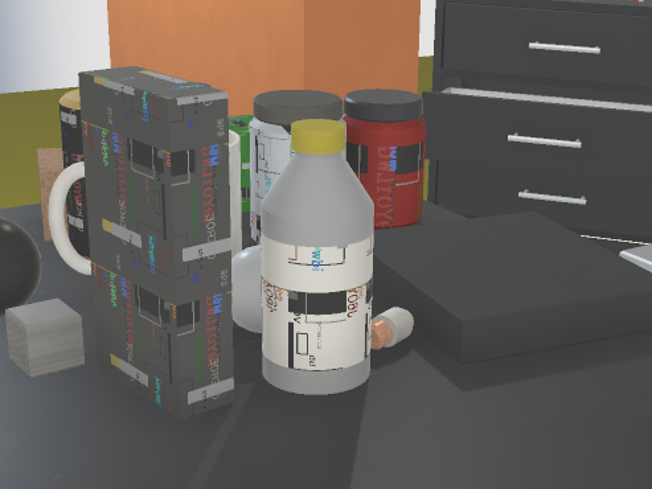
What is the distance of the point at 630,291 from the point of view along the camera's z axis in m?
0.728

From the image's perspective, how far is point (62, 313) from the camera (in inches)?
26.68

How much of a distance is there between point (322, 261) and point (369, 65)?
4.102 ft

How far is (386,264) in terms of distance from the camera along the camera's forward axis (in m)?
0.775

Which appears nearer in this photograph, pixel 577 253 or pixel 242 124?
pixel 577 253

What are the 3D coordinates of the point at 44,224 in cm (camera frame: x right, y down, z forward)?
(-21.8, -1.6, 89.7)

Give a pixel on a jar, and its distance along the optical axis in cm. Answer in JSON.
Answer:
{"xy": [388, 152], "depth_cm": 91.0}

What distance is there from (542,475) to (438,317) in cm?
16.5

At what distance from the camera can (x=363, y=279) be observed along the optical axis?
643 mm

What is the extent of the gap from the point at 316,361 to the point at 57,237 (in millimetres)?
214

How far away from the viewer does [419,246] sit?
809 mm

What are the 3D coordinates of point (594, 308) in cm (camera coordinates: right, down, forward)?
(17.2, 4.1, 71.8)

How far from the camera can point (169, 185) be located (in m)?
0.579

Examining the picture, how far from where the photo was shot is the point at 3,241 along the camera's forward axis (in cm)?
72.7

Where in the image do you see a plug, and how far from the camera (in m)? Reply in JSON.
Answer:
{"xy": [390, 328], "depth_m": 0.706}

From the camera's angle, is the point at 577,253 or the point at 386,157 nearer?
the point at 577,253

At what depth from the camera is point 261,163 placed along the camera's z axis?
863 mm

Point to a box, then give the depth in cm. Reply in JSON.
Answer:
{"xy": [160, 234], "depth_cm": 59.6}

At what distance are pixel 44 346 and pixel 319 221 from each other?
0.182 metres
